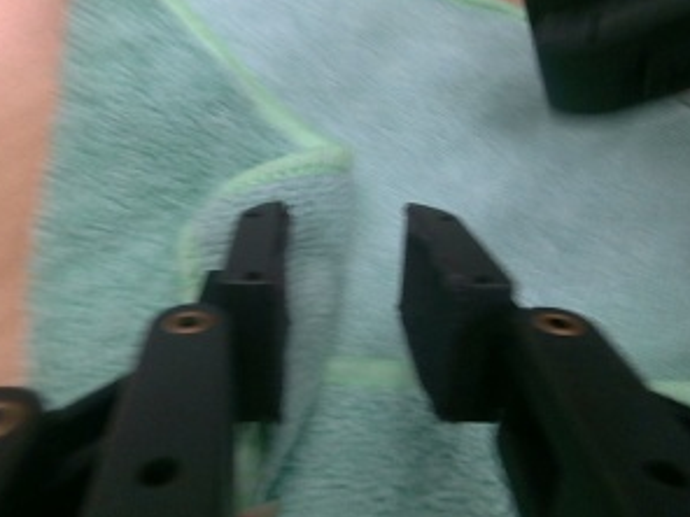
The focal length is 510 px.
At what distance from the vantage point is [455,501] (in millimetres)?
92

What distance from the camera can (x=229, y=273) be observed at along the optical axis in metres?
0.078

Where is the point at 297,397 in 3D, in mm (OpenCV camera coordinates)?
(-9, 26, 95)

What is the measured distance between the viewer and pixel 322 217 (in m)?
0.114

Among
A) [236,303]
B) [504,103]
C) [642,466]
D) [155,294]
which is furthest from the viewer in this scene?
[504,103]

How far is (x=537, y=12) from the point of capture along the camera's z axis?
5.25 inches

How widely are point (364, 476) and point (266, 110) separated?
0.309 ft

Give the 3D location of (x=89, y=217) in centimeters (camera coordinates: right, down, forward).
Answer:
(-5.4, -0.9, 10.3)

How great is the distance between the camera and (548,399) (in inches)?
2.44

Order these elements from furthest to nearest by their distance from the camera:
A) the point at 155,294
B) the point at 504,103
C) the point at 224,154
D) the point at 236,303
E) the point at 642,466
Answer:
1. the point at 504,103
2. the point at 224,154
3. the point at 155,294
4. the point at 236,303
5. the point at 642,466

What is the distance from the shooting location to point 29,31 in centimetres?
15.4

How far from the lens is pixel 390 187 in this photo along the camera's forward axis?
13.5 cm

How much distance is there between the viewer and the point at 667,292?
135 mm

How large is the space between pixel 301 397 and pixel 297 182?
0.047 metres

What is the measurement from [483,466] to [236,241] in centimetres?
6.1

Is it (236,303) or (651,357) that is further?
(651,357)

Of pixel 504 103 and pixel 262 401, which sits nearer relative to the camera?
pixel 262 401

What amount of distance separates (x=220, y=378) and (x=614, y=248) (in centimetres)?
12.0

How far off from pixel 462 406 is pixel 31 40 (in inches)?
6.57

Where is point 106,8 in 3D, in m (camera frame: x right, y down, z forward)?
(-0.074, -0.078, 0.150)

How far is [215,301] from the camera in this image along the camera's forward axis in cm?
7.7

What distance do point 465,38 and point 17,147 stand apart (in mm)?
148

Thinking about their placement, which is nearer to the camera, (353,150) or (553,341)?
(553,341)
